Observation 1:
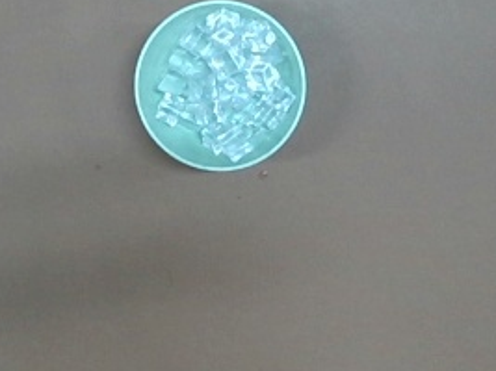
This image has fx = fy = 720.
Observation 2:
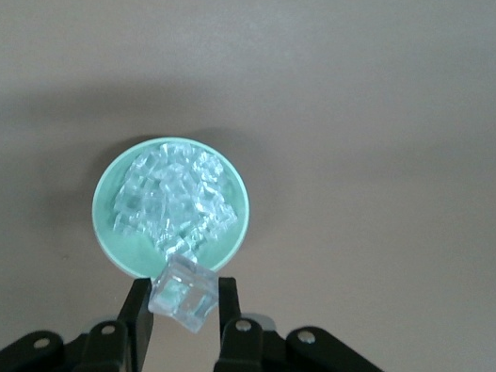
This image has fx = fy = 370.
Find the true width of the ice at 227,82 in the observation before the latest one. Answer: Width-wise, the ice at 227,82 in the observation before the latest one comes in at 10.4 cm.
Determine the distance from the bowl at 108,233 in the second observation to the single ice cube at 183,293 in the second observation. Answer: The Euclidean distance from the bowl at 108,233 in the second observation to the single ice cube at 183,293 in the second observation measures 17.6 cm.
